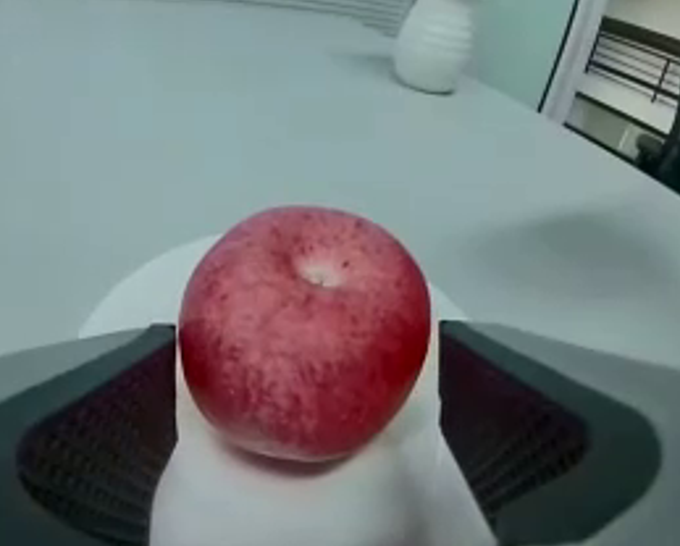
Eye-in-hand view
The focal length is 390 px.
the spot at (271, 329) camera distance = 9 cm
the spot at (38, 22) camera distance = 44 cm
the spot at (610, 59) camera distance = 162 cm
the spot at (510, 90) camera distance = 156 cm
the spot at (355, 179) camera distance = 28 cm
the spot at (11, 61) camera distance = 32 cm
